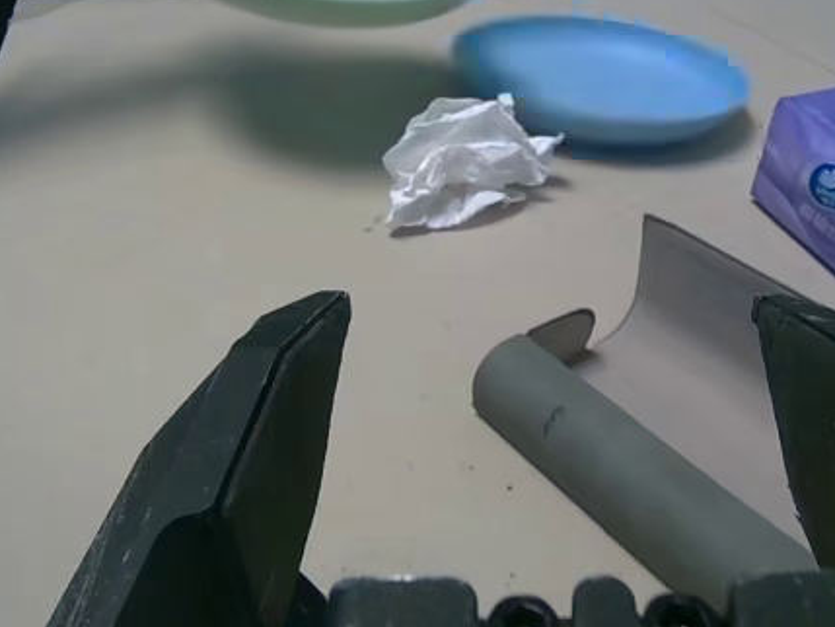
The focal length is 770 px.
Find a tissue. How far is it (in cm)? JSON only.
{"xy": [464, 156], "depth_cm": 36.1}
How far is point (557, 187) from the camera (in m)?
0.402
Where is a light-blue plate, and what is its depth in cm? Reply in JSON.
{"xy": [602, 82], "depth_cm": 52.2}
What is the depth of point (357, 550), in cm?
21.4
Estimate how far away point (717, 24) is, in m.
0.679
